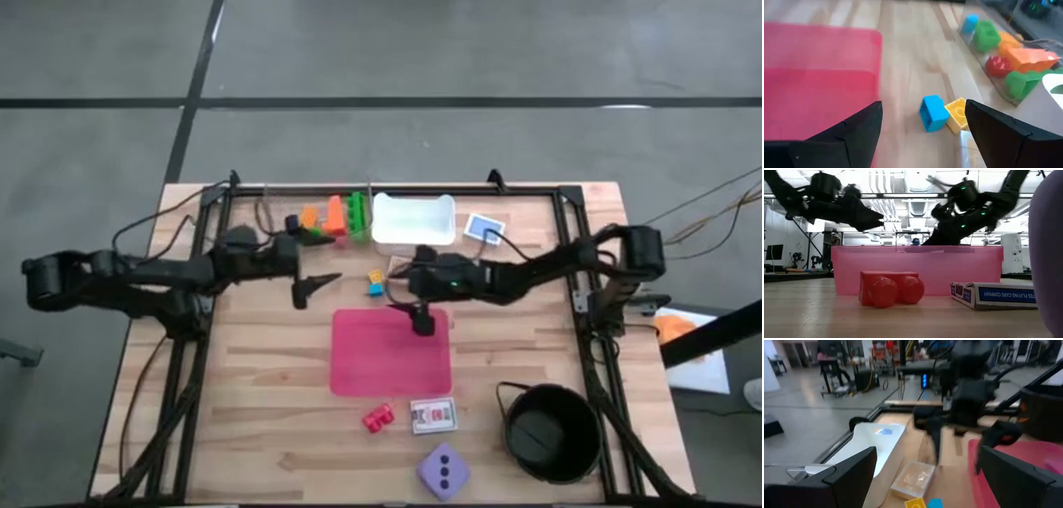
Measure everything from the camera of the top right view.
[request] how far left right up down to get on the yellow brick at (x=955, y=114)
[reply] 42 millimetres right, then 45 millimetres down
[request] Forward distance along the gripper's pointing direction, fingertips to the yellow brick at (x=955, y=114)?
[reply] 63 millimetres
[request] how much do i slide the jaws over and up or down so they're lined up on the blue brick at (x=933, y=113)
[reply] 12 millimetres right, then 36 millimetres down
[request] fingertips to the blue brick at (x=933, y=113), forward component along the tool axis only?
[reply] 52 millimetres
